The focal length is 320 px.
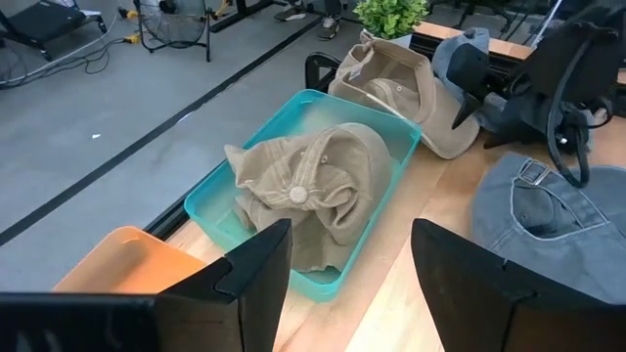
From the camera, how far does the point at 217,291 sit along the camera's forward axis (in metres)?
0.061

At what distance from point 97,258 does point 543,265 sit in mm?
396

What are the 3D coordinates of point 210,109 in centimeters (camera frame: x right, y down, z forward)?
(-68.1, -45.2, 204.5)

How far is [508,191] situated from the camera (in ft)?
0.977

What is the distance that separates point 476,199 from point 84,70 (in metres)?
2.927

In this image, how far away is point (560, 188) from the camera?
278 millimetres

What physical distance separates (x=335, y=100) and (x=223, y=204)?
0.222 metres

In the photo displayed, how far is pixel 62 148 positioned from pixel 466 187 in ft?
7.045

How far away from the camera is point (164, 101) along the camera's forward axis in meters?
2.104

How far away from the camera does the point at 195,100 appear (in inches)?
83.09

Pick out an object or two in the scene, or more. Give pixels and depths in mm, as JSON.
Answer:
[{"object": "bin", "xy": [211, 200], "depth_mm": 378}]

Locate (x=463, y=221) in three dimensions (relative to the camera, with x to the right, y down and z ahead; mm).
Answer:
(185, 53, 397)

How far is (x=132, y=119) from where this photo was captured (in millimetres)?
1971

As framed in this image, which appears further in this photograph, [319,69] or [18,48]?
[18,48]

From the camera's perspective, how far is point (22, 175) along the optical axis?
1.640 metres

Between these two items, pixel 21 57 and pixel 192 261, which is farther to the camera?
pixel 21 57

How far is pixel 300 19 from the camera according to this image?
3.012m

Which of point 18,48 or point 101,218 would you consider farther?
point 18,48
